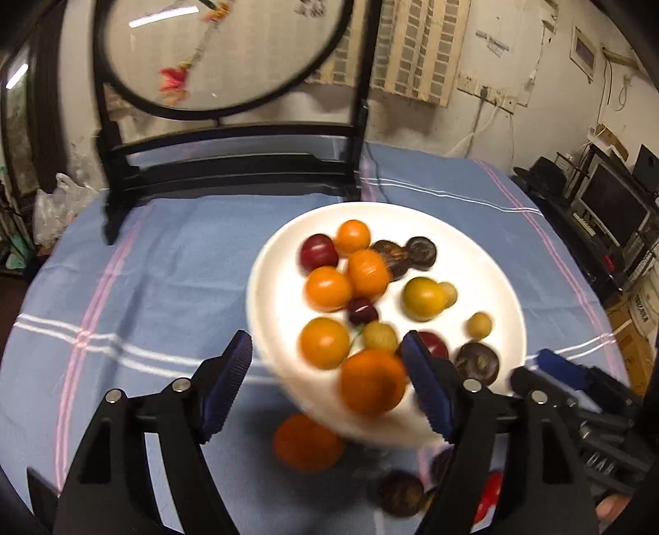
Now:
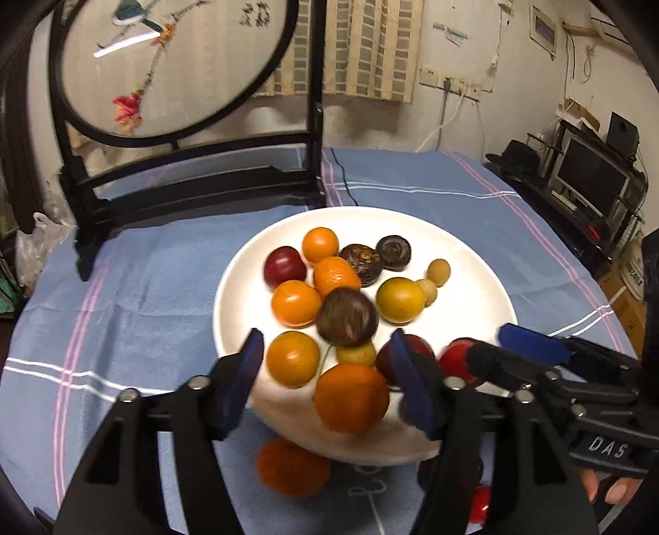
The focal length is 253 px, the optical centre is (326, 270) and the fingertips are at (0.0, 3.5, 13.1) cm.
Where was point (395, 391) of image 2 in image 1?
[410, 384]
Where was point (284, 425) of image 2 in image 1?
[309, 403]
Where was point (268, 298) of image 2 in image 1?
[301, 281]
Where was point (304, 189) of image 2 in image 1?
[339, 180]
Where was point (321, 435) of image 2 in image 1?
[341, 416]
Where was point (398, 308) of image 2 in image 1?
[422, 305]
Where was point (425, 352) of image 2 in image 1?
[441, 354]
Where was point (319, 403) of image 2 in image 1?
[343, 385]
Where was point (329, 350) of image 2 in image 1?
[357, 336]
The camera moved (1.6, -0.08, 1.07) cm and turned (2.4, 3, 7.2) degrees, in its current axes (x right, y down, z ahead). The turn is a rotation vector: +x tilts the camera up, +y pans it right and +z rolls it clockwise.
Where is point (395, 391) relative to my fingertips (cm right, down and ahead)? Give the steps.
Match in image 1: (410, 384)
Lens distortion: too large to triangulate
Estimated depth: about 16.1 cm
Right of the camera: about 4.9 cm
Down from the camera: about 8.6 cm
From the fingertips = (right, down, depth) - fingertips = (4.9, 8.6, 16.1) - (0.0, 3.5, 13.1) = (4.9, 5.1, 3.0) cm
Between the fingers? no
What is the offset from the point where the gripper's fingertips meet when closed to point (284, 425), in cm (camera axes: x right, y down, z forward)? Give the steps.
Match in image 1: (309, 403)
Lens distortion: too large to triangulate
Estimated depth: about 11.8 cm
Right of the camera: about -2.2 cm
Down from the camera: about 8.4 cm
From the fingertips = (right, down, depth) - fingertips = (-2.2, 8.4, 11.8) - (0.0, 3.5, 13.1) = (-2.2, 4.9, -1.3) cm
Between the fingers? no
